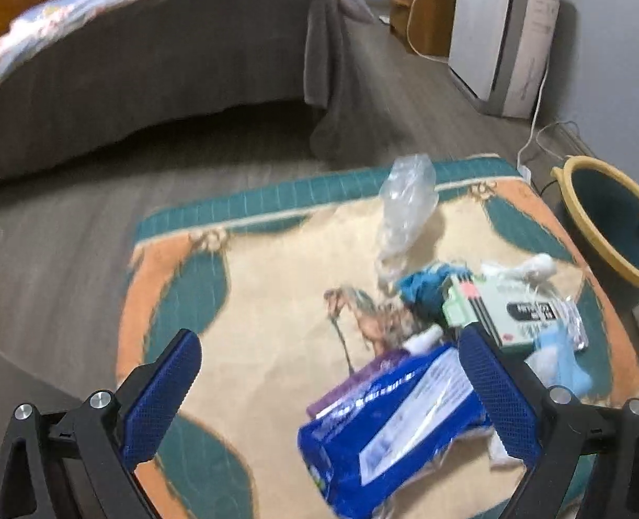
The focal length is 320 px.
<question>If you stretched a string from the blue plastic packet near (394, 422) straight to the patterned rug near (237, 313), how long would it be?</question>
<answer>approximately 0.168 m</answer>
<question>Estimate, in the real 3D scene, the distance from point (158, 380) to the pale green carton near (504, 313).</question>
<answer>approximately 0.238 m</answer>
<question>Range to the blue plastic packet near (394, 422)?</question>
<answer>approximately 0.189 m</answer>
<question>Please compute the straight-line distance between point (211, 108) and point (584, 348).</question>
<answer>approximately 0.861 m</answer>
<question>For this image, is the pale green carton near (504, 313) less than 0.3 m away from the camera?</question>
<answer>yes</answer>
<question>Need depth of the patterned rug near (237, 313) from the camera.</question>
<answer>approximately 0.288 m</answer>
